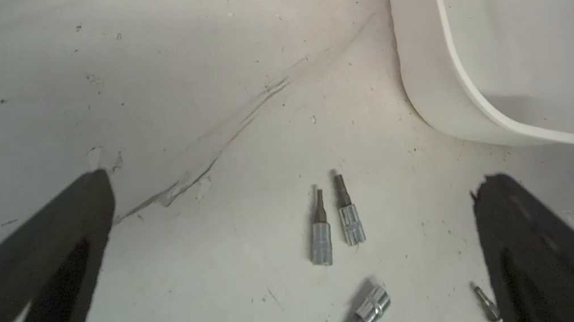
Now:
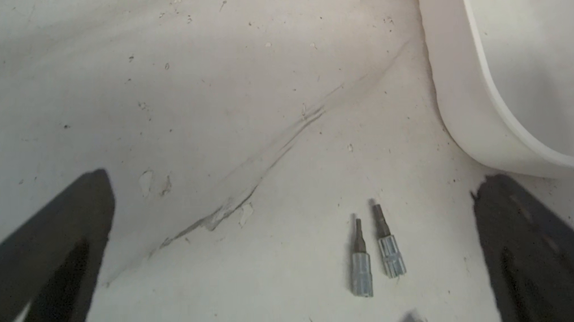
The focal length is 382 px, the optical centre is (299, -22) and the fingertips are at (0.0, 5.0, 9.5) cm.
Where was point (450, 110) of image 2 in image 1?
[413, 82]
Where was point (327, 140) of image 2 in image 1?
[290, 112]
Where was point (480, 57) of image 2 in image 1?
[445, 30]
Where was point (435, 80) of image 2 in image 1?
[400, 52]
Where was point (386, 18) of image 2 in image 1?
out of view
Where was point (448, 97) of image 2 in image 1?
[412, 69]
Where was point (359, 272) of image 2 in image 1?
[318, 241]
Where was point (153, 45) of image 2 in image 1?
[103, 14]
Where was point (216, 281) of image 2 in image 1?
[171, 257]
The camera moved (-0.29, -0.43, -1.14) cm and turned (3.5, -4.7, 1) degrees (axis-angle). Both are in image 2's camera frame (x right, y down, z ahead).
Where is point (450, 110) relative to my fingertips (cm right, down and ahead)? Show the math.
Same point in image 1: (413, 82)
Lens distortion: small
With the camera's turn undone = (413, 82) rotated by (-3.5, 4.7, -1) degrees = (453, 109)
Parallax in x = 453 - 450 = 3 px, too small to triangulate
Depth by eye ≈ 26.9 cm
Right of the camera ≈ 10.6 cm
Down from the camera ≈ 8.8 cm
From the fingertips = (right, down, depth) - fingertips = (10.6, 8.8, 26.9) - (0.0, 5.0, 9.5) = (10.6, 3.8, 17.4) cm
If I closed now, would that point be between the fingertips? no
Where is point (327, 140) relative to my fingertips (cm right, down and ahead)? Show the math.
Same point in image 1: (290, 112)
Lens distortion: small
With the camera's turn undone = (290, 112) rotated by (-3.5, 4.7, -1) degrees = (324, 139)
Parallax in x = 324 - 327 = -3 px, too small to triangulate
Depth by eye ≈ 24.7 cm
Right of the camera ≈ 1.8 cm
Down from the camera ≈ 9.8 cm
From the fingertips = (right, down, depth) - fingertips = (1.8, 9.8, 24.7) - (0.0, 5.0, 9.5) = (1.8, 4.8, 15.2) cm
If I closed now, would that point be between the fingertips? no
